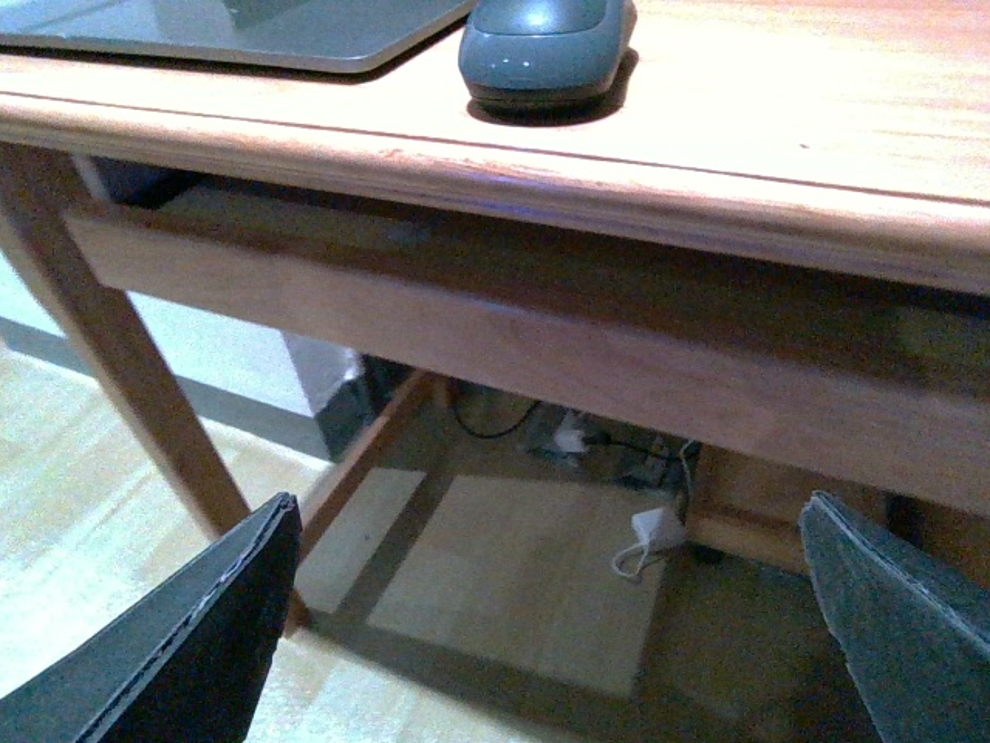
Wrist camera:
Operator: Along the gripper's pointing direction, how far is the fingertip plane from the mouse?
Robot: 162 millimetres
Operator: Is the mouse higher or lower than the gripper's aim point in the wrist camera, and by what distance?
Robot: up: 61 millimetres
